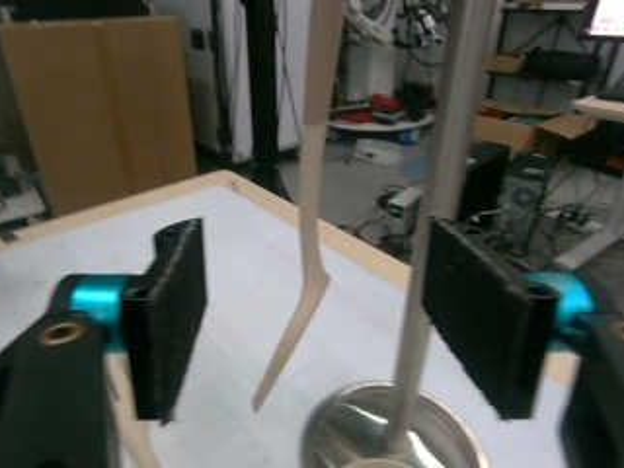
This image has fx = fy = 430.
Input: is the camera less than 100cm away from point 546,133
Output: no
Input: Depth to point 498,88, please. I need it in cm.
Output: Around 311cm.
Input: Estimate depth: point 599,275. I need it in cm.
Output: It's 169cm away.
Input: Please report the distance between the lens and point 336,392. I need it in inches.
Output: 16in from the camera.
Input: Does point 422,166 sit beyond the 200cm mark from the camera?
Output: yes
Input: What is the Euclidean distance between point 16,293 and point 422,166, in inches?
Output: Approximately 94in.
